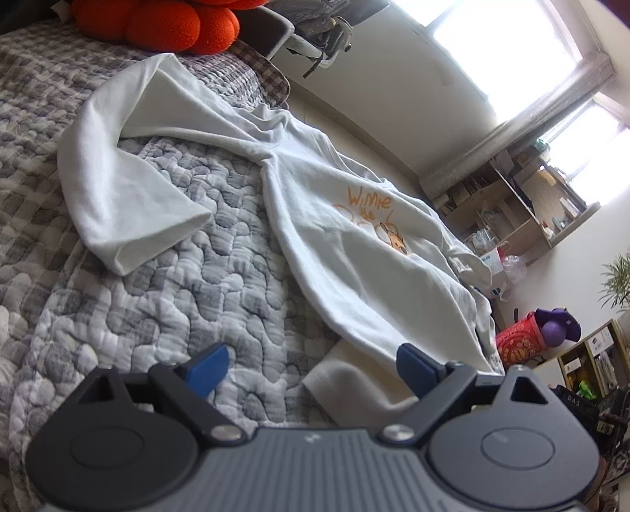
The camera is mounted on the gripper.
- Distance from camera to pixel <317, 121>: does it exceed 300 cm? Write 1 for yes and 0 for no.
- 0
